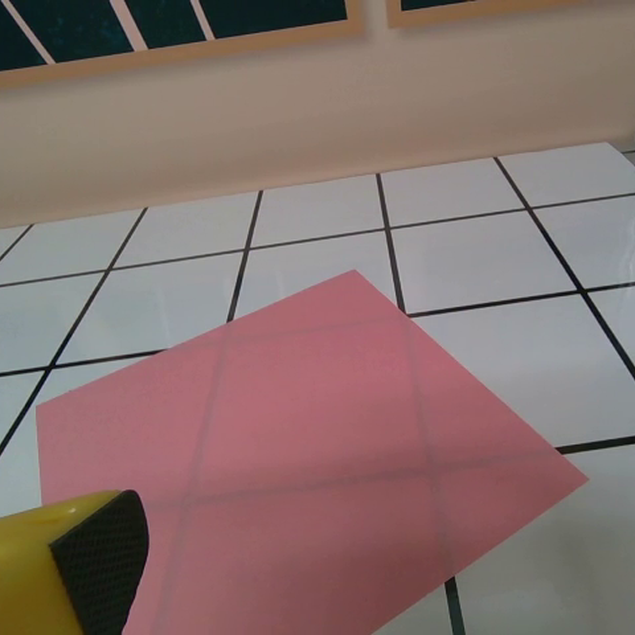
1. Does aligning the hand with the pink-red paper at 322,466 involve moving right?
Nope
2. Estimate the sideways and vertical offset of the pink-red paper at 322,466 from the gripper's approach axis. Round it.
3 cm left, 8 cm down
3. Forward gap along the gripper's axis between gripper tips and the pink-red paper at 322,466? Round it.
Around 10 cm
